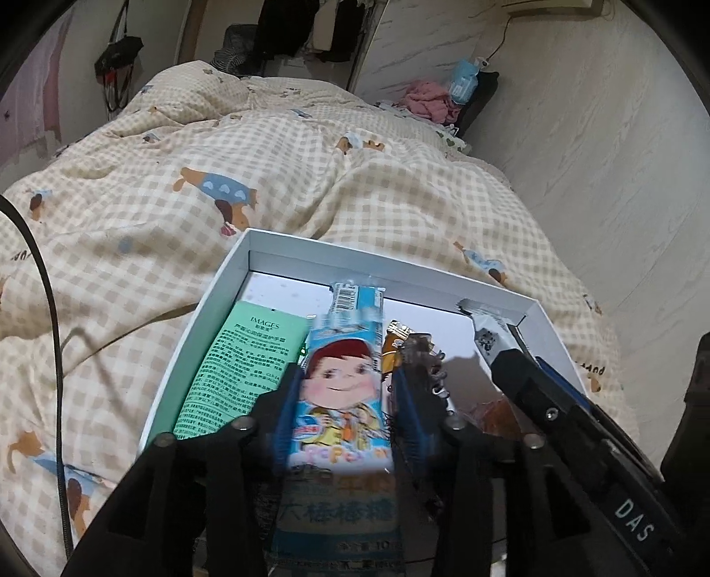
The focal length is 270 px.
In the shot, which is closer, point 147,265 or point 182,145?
point 147,265

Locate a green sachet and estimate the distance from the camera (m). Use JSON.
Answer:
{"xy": [240, 355], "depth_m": 0.128}

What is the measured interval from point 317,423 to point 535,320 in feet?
0.75

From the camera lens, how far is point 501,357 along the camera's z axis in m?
0.11

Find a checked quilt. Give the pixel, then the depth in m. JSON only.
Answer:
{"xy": [133, 187], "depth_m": 0.145}

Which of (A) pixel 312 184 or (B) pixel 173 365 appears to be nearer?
(B) pixel 173 365

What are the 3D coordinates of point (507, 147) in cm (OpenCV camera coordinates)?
(71.3, -69.6, 91.5)

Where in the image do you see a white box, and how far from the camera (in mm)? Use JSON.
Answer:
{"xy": [213, 306], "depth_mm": 135}

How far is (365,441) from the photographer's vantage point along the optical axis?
92mm

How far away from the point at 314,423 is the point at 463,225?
0.24m

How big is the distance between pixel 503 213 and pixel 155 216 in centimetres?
34.0

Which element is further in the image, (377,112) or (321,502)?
(377,112)

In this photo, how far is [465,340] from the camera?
20.5 centimetres

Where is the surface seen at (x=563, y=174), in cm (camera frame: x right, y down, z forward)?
(72.4, -43.3, 62.2)

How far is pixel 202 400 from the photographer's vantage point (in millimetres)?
99

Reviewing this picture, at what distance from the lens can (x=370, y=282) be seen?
207mm

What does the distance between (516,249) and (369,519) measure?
0.30 metres

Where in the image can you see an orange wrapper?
(488, 413)

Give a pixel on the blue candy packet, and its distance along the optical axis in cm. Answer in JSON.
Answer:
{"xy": [342, 400], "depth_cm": 10.7}

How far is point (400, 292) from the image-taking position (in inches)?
8.41

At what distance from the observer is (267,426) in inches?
3.04

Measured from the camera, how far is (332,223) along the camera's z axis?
24.0cm
